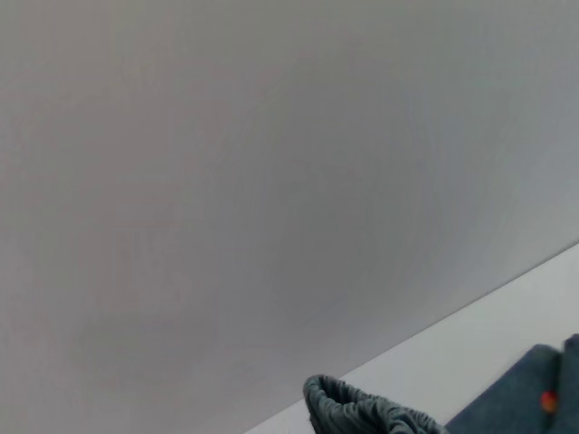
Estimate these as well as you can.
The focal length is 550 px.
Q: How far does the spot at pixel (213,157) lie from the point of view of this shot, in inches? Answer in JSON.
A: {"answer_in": 14.2}
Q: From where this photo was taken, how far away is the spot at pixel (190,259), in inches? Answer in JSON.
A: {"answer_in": 15.4}
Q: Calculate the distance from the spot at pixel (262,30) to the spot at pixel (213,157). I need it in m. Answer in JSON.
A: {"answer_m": 0.085}
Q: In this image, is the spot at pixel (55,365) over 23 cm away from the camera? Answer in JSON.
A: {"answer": true}
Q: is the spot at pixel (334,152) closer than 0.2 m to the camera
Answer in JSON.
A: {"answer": false}
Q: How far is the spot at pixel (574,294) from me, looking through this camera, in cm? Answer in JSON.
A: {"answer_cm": 61.8}
